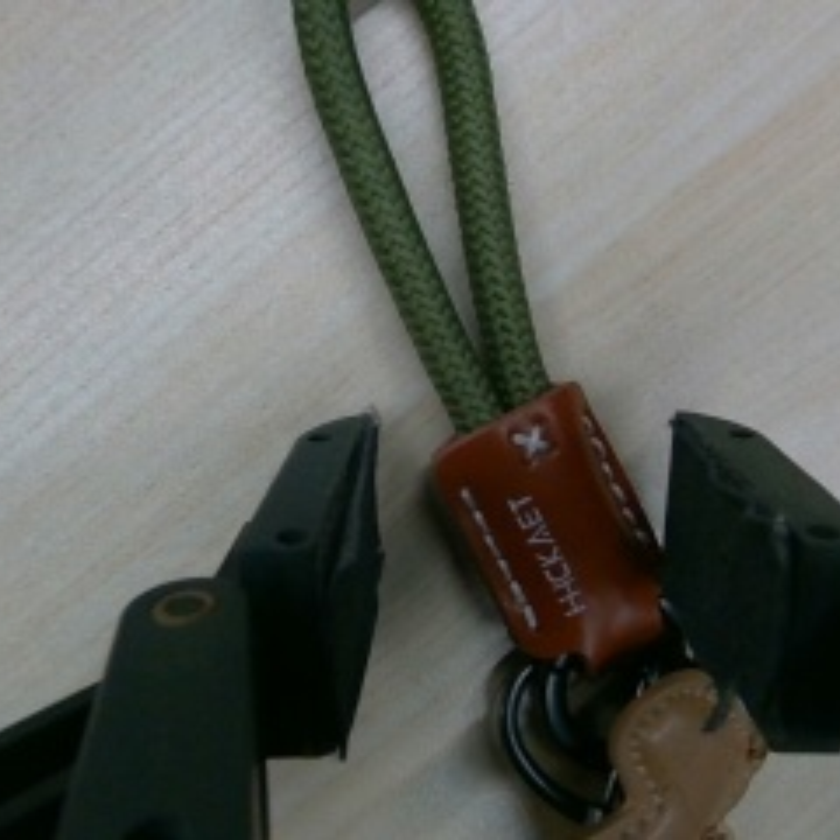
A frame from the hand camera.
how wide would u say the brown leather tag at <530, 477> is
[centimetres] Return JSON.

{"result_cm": 2.2}

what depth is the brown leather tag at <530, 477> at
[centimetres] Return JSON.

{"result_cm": 10.0}

